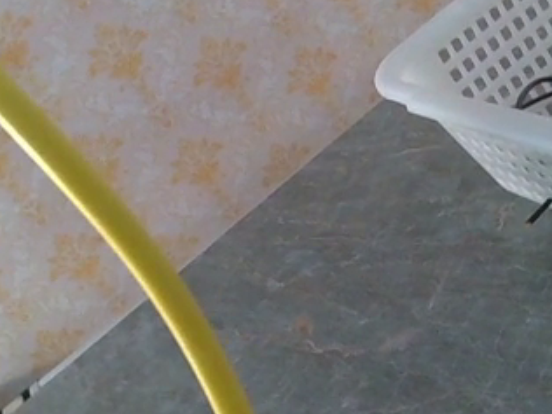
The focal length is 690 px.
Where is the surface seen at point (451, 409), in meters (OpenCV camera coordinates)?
(0.084, 0.097, 0.321)

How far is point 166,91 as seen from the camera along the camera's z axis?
62.0 cm

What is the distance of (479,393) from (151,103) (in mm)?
406

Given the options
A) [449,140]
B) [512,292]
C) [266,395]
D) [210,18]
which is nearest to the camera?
[512,292]

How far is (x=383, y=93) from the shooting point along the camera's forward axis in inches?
14.92

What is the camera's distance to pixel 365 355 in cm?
38.0

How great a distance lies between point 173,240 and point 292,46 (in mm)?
217

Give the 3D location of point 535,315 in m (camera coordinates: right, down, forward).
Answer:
(0.130, 0.054, 0.339)

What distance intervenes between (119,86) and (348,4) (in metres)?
0.235

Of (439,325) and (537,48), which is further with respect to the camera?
(537,48)

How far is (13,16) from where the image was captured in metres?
0.554

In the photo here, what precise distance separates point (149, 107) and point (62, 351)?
0.246 metres

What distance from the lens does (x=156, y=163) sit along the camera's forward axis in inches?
24.95

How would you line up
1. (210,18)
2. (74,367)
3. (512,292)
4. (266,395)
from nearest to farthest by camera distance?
(512,292) < (266,395) < (74,367) < (210,18)

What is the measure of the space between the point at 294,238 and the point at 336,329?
0.395ft

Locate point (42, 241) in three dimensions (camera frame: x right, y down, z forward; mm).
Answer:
(-209, 32, 610)

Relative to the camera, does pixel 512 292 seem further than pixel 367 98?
No

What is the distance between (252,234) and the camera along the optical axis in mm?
553

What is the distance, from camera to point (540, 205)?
399 millimetres

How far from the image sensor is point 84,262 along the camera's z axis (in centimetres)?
62.9

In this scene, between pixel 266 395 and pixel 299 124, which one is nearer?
pixel 266 395

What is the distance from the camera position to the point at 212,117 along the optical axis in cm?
64.4

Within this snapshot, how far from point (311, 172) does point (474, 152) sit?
0.692ft
